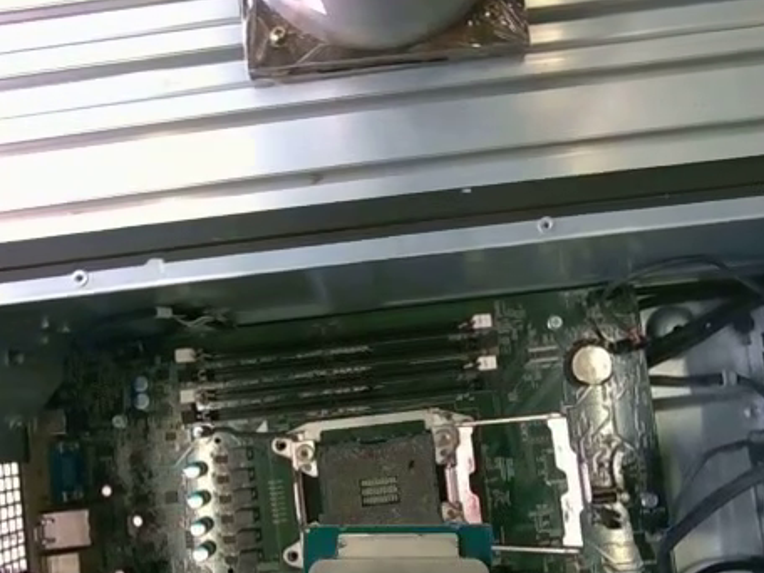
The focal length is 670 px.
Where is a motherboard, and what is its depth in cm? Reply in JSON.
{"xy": [211, 438], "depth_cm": 33.9}
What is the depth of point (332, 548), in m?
0.158
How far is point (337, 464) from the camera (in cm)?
33.3
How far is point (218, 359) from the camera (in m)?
0.340
